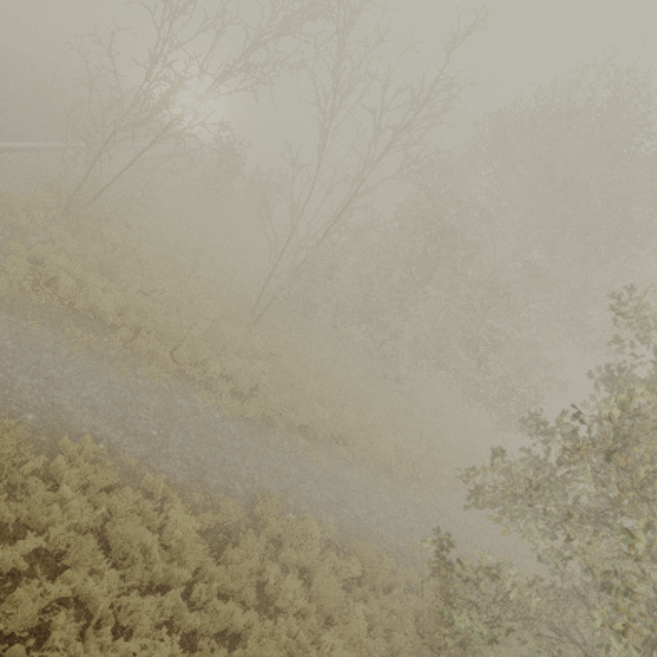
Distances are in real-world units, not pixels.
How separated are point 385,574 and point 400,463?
693cm

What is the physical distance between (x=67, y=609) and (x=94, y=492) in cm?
196

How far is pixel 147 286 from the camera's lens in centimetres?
1509

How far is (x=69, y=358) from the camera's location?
1061 centimetres

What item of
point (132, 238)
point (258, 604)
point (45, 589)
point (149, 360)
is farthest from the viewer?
point (132, 238)

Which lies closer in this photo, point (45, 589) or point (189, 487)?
point (45, 589)

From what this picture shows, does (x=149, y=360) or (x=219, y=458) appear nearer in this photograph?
(x=219, y=458)

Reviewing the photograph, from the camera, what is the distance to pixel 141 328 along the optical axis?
1347 cm

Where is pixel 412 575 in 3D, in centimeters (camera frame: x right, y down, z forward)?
(185, 566, 1260)

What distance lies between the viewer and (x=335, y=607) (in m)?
10.5

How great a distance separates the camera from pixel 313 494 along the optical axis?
1317cm

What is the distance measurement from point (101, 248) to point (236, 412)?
19.0 feet

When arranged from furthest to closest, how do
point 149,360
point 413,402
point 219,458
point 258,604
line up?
point 413,402
point 149,360
point 219,458
point 258,604

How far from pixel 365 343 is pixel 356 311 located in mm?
1309

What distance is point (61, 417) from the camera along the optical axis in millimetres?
9257

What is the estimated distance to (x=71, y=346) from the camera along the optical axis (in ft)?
35.9

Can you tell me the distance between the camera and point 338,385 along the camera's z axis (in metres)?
18.6

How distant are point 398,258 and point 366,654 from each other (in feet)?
46.3

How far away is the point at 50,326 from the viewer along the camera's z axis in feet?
36.0

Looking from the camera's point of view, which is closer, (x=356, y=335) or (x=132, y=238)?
(x=132, y=238)

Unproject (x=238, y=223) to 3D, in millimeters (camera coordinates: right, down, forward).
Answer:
(-4679, -5378, 26821)

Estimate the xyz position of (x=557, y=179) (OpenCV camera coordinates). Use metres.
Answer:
(7.75, -5.13, 19.19)

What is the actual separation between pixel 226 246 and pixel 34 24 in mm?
21370
